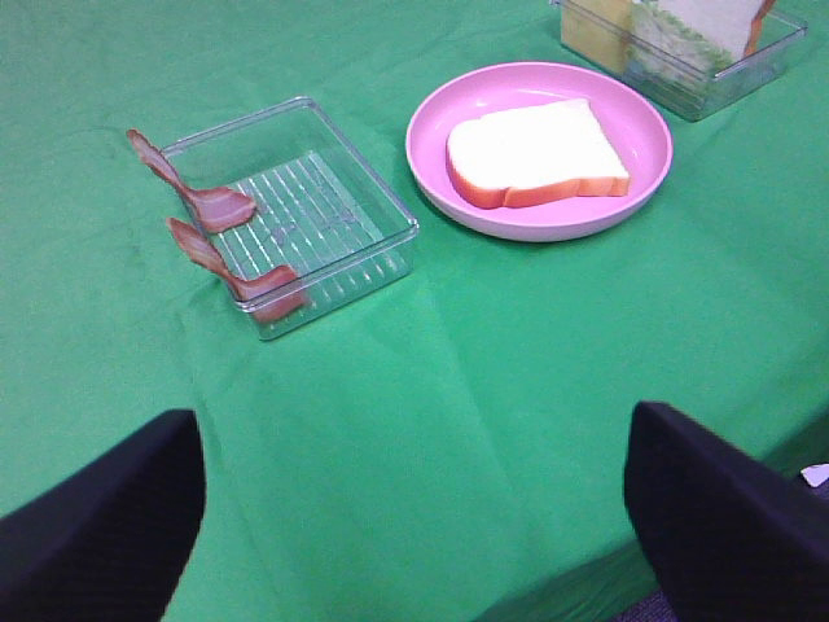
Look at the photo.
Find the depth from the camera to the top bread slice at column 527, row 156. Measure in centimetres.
50.5 cm
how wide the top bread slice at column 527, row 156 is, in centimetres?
13.2 cm
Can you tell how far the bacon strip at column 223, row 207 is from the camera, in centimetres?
51.8 cm
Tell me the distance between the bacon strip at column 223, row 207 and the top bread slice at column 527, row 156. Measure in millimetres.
247 mm
